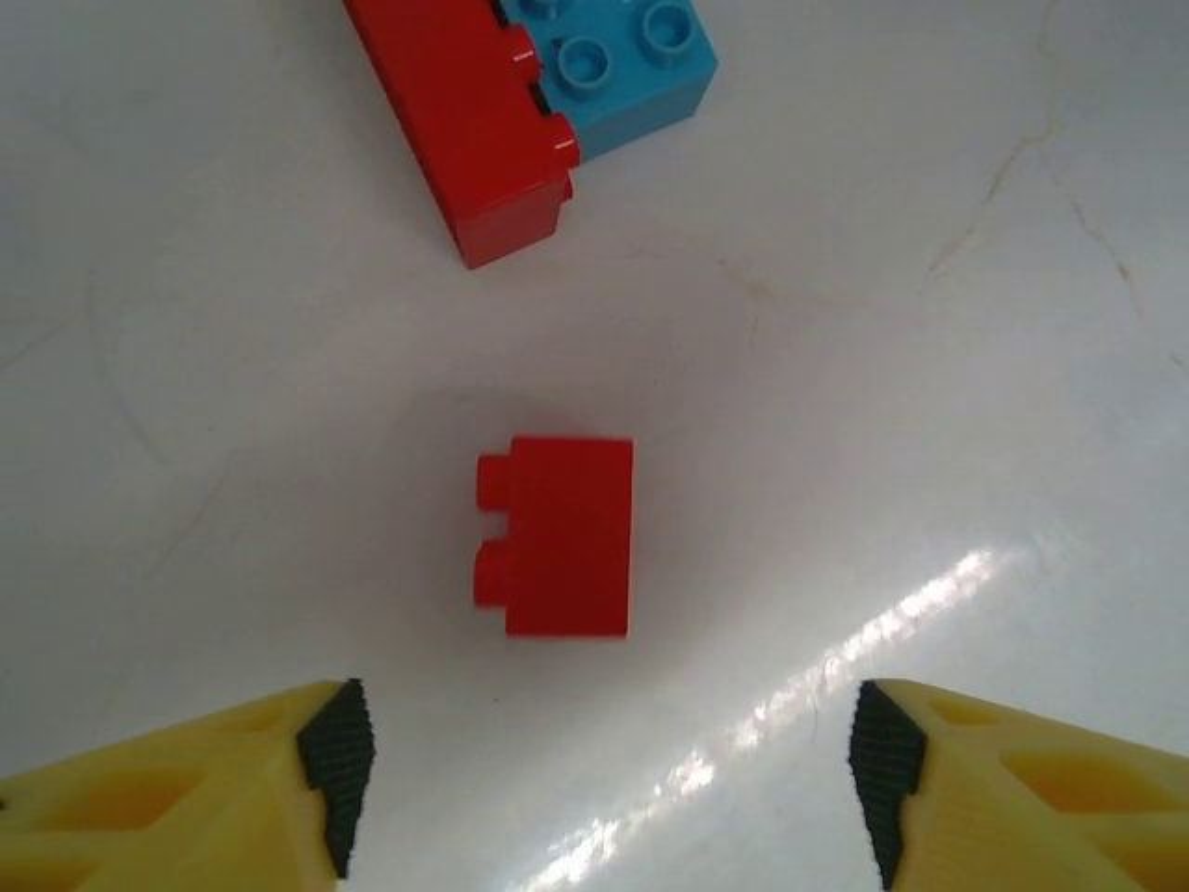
Can the hand, opened 5 cm, get around the small red brick at column 560, row 536? Yes or no? yes
What would a ruler say the small red brick at column 560, row 536 is, lengthwise? around 3.1 cm
So how far away from us is the white table at column 966, row 372 in this picture? around 15.3 cm
How far off is the light blue brick at column 623, row 56 from whoever took this picture? around 12.7 cm
How long would a straight line from the light blue brick at column 623, row 56 to the longer red brick at column 467, row 140 be? around 3.5 cm
